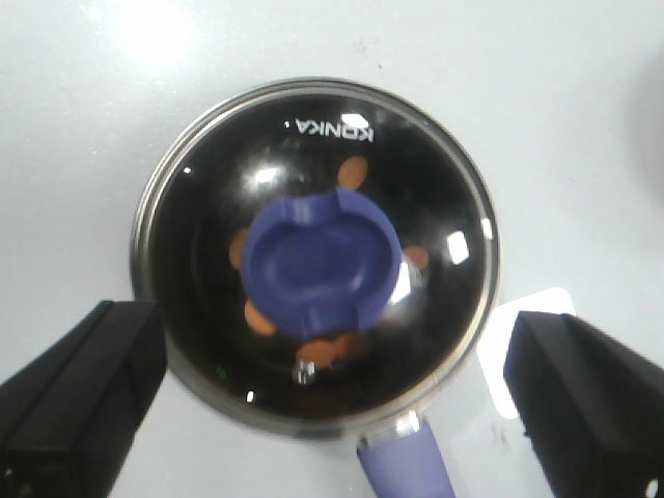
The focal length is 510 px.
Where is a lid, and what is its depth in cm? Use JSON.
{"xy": [312, 201], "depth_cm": 20.1}
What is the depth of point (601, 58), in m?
0.348
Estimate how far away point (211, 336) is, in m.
0.243
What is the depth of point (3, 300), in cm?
32.7
